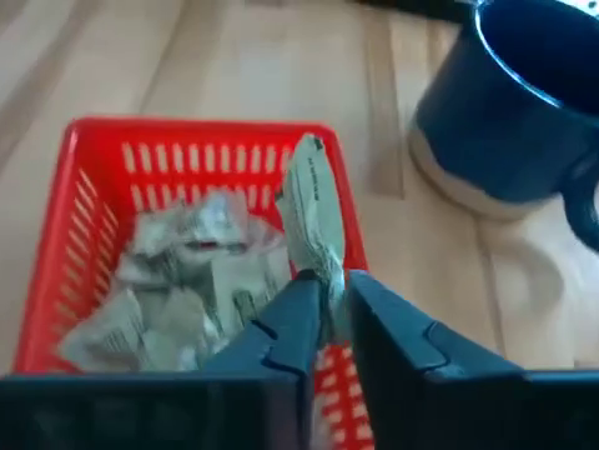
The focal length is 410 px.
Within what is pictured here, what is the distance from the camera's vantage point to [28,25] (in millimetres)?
264

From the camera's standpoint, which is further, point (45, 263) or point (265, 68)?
point (265, 68)

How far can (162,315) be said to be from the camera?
0.154 meters

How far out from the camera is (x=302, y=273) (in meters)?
0.102

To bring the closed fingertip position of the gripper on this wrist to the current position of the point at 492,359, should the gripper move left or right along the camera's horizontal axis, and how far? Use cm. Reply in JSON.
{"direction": "right", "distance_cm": 1.9}

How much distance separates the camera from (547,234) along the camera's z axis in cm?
25.2

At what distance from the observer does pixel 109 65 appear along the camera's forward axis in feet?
0.848

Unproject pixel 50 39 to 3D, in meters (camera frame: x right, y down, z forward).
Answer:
(-0.161, -0.120, 0.261)

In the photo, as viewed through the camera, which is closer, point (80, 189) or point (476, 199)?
point (80, 189)

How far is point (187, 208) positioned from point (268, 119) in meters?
0.100

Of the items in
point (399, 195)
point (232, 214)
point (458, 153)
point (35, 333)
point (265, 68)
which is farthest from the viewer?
point (265, 68)

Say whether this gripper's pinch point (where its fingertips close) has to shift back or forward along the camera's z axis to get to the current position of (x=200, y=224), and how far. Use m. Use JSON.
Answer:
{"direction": "forward", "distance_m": 0.063}

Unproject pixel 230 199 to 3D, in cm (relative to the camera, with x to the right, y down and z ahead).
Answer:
(-3.2, -1.2, 18.9)

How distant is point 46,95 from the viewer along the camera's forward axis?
9.35 inches

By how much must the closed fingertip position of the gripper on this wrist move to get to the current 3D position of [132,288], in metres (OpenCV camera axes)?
(-0.077, 0.007, 0.051)

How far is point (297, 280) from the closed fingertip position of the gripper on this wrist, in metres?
0.018

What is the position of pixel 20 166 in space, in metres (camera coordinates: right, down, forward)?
(-0.146, -0.030, 0.212)

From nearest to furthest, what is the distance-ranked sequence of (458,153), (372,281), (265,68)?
1. (372,281)
2. (458,153)
3. (265,68)

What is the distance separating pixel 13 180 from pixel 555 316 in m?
0.298

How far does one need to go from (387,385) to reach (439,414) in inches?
0.82

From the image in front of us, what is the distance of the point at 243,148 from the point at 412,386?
5.93 inches

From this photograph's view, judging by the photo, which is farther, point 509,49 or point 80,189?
point 509,49

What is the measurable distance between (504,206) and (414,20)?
201mm

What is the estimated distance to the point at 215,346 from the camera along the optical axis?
0.488 ft

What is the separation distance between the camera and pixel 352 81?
292 millimetres

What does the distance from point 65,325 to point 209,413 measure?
0.415 feet

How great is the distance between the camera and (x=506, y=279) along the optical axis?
0.230 meters
